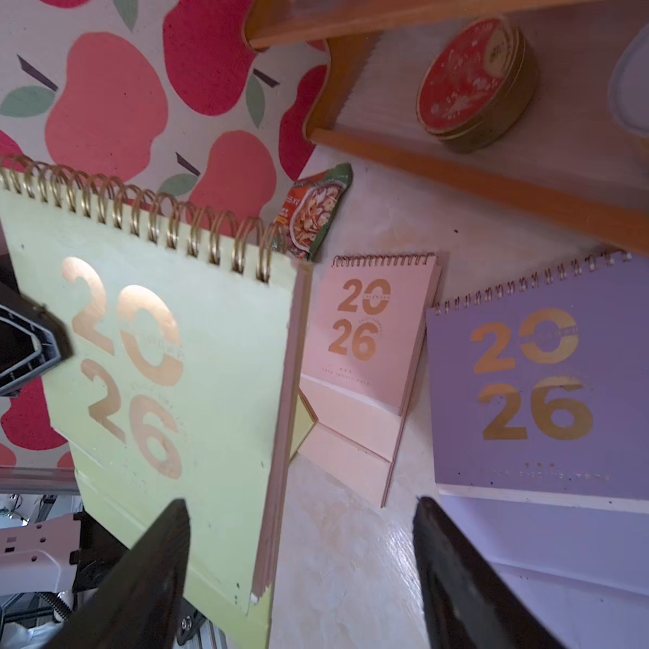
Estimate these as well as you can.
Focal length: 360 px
Input: In a horizontally flipped, selfie-style version of this photo, is the lilac calendar on the left or right?
Output: Left
Input: Should the camera swing left or right to carry the lilac calendar away from the centre of the view?
Output: Left
